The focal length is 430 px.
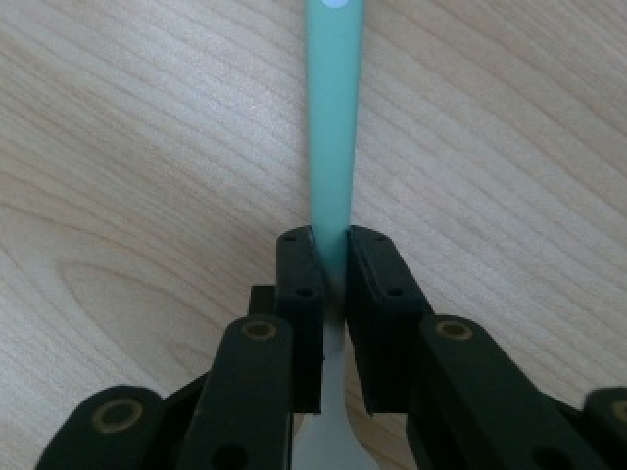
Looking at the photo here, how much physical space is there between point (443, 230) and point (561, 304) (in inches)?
1.67

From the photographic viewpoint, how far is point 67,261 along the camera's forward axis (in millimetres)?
119

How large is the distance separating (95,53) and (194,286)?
72 millimetres

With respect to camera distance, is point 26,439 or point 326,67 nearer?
point 326,67

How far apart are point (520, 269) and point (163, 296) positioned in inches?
4.16

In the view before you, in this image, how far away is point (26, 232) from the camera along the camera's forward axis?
0.118 m

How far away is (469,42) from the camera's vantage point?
12.5 centimetres

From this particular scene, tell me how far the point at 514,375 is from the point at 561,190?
8.8 cm

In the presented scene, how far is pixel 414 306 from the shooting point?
0.076 metres

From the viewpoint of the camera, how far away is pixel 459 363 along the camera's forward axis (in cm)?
6.4

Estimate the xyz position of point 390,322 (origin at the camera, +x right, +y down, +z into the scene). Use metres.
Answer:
(0.014, 0.015, 0.076)

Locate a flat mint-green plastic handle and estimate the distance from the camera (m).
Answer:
[334,108], 0.084 m

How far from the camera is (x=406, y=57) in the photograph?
0.406 feet

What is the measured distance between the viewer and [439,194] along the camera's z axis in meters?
0.127

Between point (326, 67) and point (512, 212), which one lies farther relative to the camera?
point (512, 212)

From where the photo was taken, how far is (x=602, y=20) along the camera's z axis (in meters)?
0.127

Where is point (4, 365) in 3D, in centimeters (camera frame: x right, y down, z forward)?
(-9.0, 3.8, 11.9)
